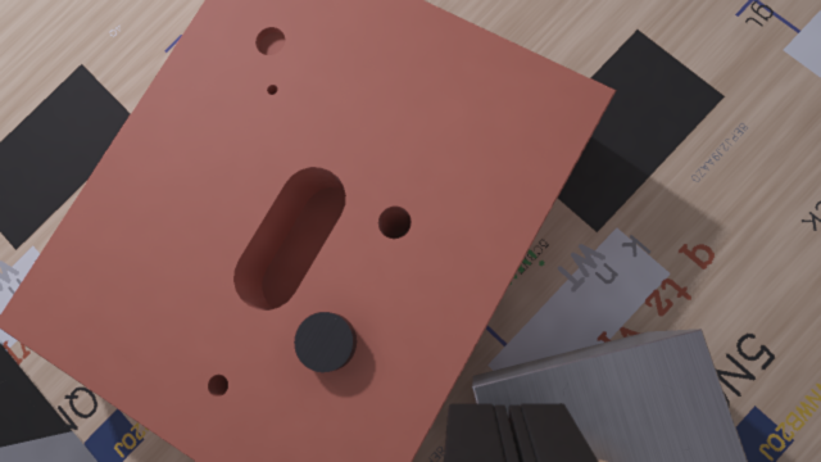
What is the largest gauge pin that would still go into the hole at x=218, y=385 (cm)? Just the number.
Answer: 0.8
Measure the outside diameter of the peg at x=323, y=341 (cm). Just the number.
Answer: 2.1
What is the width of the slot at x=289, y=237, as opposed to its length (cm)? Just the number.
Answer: 2.6
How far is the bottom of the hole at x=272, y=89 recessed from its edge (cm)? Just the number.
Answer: 0.6
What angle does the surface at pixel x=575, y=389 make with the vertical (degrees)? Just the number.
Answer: 90
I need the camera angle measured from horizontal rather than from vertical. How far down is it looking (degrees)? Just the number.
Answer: 78
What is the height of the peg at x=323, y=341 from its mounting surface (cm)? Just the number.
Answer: 0.8
